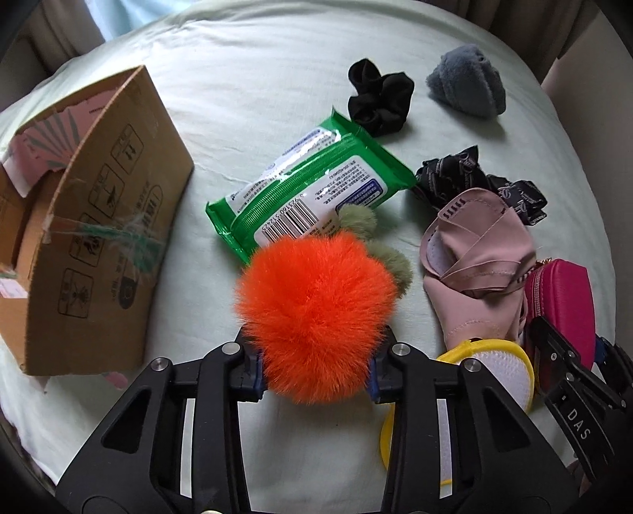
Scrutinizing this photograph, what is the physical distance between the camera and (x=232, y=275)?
0.15m

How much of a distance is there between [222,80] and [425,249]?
29.4 centimetres

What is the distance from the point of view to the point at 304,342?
7.6 centimetres

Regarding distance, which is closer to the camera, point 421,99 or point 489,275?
point 489,275

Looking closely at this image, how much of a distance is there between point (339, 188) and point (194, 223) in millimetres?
109

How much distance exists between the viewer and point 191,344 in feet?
0.44

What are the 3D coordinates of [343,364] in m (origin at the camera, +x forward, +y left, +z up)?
(0.074, -0.009, -0.038)

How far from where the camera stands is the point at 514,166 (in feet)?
0.69

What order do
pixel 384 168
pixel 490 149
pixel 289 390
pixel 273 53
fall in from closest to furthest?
pixel 289 390
pixel 384 168
pixel 490 149
pixel 273 53

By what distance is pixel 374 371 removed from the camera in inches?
2.88

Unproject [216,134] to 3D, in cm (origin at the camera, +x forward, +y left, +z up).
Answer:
(19.6, 9.4, 10.9)

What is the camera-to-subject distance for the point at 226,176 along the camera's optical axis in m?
0.18

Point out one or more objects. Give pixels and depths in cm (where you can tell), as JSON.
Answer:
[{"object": "open cardboard box", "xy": [99, 221]}, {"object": "fluffy orange pompom", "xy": [317, 312], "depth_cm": 7.8}, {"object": "green wipes pack", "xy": [308, 185], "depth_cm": 13.4}]

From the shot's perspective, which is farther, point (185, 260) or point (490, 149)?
point (490, 149)

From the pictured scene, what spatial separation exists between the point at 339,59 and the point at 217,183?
0.25 m

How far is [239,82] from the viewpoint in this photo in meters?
0.23

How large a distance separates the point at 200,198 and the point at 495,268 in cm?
20.8

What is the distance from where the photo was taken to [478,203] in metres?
0.12
